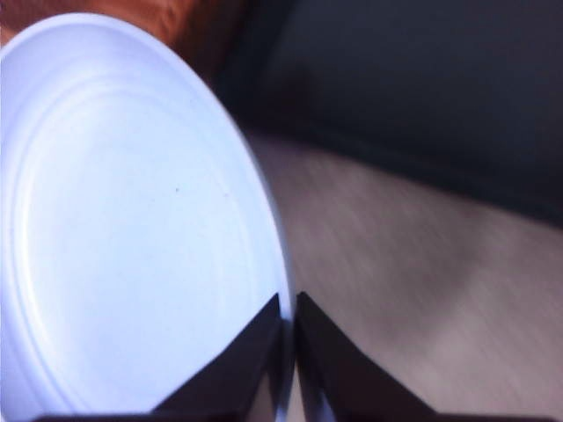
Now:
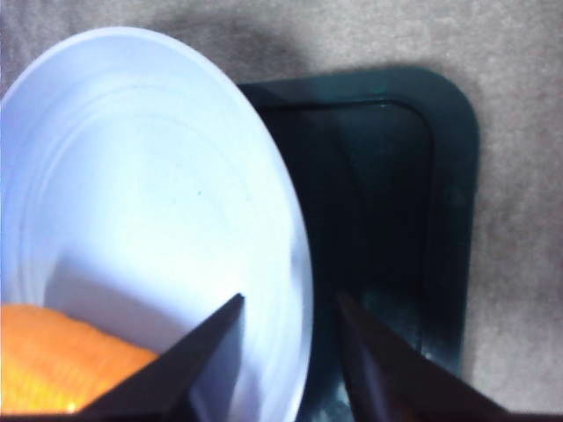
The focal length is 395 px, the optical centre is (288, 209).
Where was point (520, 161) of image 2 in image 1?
out of view
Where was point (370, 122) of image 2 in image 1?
out of view
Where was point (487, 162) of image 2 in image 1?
out of view
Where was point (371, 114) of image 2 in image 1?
out of view
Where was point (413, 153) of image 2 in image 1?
out of view
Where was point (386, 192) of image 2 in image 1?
out of view
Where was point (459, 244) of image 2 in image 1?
out of view
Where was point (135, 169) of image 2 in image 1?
out of view
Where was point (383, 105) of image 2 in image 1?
out of view
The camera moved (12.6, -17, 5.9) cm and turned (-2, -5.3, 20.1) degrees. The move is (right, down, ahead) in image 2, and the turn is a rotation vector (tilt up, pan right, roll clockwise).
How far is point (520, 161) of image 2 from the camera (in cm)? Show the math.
Same point in image 1: out of view, so can't triangulate
Depth by eye ≈ 11.5 cm
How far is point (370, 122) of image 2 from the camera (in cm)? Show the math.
Same point in image 1: out of view, so can't triangulate
Depth by eye ≈ 13.2 cm
